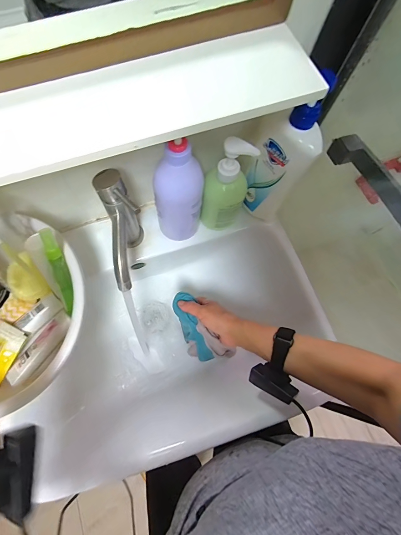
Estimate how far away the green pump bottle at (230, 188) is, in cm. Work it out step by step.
Edge pixels: (242, 139), (211, 229)
Actual size: about 16.4 cm
Size in the image = sqrt((242 - 211)^2 + (229 - 139)^2) = 95 px
Focal length: about 280 px
Depth = focal length * actual size / size in the image = 280 * 16.4 / 95 = 48.3 cm
